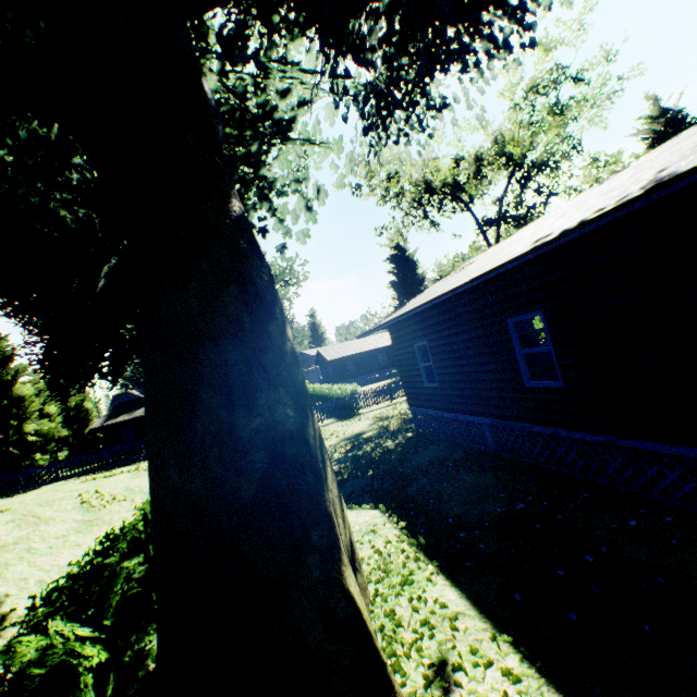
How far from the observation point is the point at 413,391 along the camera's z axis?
13812mm

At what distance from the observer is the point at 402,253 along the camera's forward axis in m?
48.0

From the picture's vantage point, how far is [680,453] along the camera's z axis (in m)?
5.09

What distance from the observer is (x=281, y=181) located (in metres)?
10.8

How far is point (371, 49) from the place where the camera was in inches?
278

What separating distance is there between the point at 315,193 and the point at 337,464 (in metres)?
9.67

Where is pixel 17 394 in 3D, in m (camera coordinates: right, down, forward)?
(-35.27, 4.94, 37.19)

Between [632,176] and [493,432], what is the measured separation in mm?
6517

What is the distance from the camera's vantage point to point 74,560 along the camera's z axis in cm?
820

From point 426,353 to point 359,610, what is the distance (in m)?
12.6

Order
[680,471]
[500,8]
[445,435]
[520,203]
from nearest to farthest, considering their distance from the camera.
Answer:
[680,471] < [500,8] < [445,435] < [520,203]

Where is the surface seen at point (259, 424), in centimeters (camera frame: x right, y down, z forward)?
(-81, 69, 319)

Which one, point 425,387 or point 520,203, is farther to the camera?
point 520,203

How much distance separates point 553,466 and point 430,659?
5.84 meters

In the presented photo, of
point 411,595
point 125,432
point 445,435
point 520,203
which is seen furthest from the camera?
point 125,432

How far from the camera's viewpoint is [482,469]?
887 cm

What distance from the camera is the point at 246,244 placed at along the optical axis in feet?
12.1

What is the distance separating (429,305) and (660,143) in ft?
91.3

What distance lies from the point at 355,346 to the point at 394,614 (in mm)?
47954

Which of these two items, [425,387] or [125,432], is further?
[125,432]

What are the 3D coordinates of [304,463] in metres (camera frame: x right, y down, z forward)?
(-0.41, 1.06, 3.22)

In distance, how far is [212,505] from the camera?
316cm

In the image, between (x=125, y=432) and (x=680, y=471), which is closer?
(x=680, y=471)
